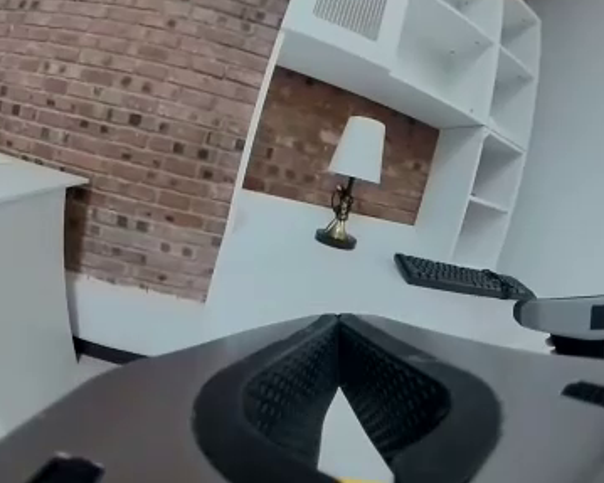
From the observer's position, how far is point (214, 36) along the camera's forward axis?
677mm

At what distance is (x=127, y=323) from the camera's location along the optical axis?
92.5cm

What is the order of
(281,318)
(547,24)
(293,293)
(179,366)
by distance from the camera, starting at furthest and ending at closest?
(547,24) > (293,293) > (281,318) > (179,366)

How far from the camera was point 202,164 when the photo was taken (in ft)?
2.71

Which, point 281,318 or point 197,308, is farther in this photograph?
point 197,308

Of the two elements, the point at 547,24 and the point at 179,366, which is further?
the point at 547,24

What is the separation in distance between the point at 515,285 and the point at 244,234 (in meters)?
0.78

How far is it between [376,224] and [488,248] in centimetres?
49.1

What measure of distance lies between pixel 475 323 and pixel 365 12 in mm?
772

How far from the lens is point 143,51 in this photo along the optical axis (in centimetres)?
64.9

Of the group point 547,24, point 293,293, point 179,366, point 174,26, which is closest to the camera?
point 179,366

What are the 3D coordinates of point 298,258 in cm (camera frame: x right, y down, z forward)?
(-0.8, 3.9, 58.9)

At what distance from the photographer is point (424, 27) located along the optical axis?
0.64m

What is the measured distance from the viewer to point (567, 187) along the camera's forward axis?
31.08 inches

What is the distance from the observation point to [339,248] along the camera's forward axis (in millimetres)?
731

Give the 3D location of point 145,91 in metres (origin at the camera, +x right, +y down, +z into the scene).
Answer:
(-0.543, -0.474, 0.701)

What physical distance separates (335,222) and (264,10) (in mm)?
789

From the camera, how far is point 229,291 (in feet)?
1.25

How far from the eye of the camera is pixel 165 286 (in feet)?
3.11

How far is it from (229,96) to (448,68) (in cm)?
88.1

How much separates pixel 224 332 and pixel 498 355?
0.920 ft

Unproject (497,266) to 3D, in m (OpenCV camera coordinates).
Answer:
(1.047, 0.178, 1.166)
